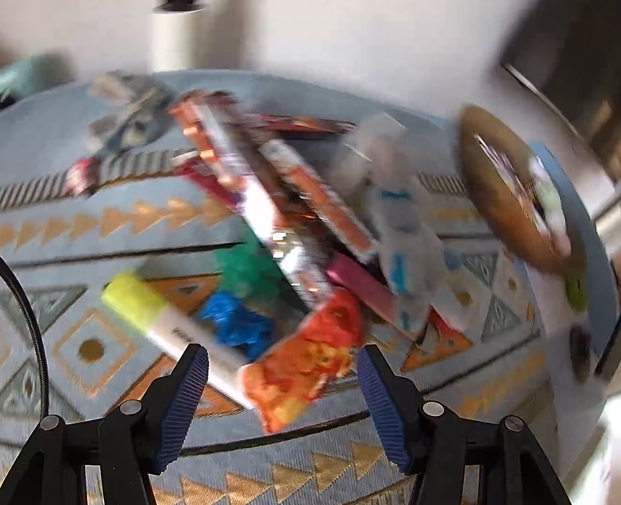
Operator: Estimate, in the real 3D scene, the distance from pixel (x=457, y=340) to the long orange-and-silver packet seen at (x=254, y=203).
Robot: 196 millimetres
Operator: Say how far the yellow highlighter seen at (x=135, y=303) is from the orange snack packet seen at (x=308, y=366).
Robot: 103 millimetres
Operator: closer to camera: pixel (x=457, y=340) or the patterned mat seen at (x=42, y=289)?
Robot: The patterned mat seen at (x=42, y=289)
